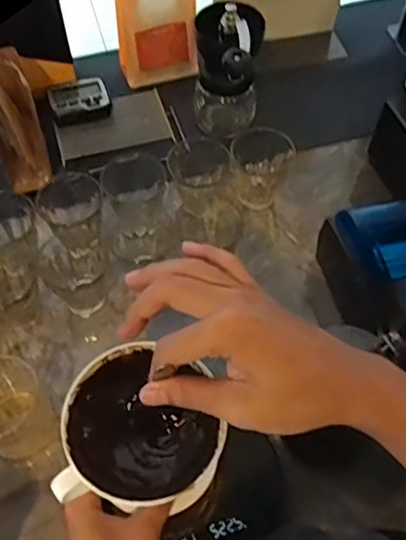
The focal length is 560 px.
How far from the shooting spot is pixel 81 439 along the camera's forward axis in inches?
15.37

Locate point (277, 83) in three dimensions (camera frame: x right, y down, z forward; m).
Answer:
(0.127, -0.322, 0.983)

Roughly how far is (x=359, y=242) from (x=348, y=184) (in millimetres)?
199

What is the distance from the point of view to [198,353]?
0.325m

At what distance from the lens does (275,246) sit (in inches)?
28.59

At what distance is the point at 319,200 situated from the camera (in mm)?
755

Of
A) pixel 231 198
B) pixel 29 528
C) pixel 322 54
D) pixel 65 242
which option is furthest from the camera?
pixel 322 54

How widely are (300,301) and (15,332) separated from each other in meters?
0.343

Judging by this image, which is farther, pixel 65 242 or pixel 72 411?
pixel 65 242

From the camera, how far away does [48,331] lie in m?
0.670

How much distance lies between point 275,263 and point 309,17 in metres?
0.456

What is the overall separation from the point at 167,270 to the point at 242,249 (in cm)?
37.9

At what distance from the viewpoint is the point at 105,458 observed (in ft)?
1.299

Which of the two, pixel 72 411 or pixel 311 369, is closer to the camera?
pixel 311 369

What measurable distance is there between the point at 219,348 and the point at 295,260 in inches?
15.99

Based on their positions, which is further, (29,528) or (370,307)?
(370,307)

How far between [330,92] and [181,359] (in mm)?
756

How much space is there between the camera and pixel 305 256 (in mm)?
712

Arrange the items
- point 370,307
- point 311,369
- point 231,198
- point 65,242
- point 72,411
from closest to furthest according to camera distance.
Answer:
point 311,369, point 72,411, point 370,307, point 65,242, point 231,198

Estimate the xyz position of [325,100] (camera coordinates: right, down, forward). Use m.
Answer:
(0.207, -0.287, 0.967)

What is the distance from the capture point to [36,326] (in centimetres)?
66.8

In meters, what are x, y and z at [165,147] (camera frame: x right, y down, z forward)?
(-0.051, -0.163, 0.748)

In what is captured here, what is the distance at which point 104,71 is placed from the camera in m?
0.929
